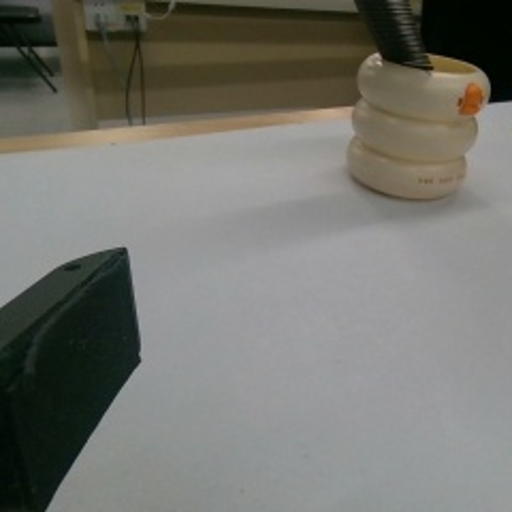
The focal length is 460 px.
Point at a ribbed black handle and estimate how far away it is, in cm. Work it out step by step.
Position in the image: (402, 26)
Endpoints: (375, 41), (416, 27)
Apparent size = sqrt((416 - 375)^2 + (41 - 27)^2) = 43 px
Actual size ≈ 2.9 cm
Depth = focal length * actual size / apparent size = 460 * 2.9 / 43 = 31.0 cm
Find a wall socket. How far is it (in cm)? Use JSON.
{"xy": [107, 20], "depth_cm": 135.2}
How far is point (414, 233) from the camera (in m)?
0.336
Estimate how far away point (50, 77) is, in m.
2.989
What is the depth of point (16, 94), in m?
2.709
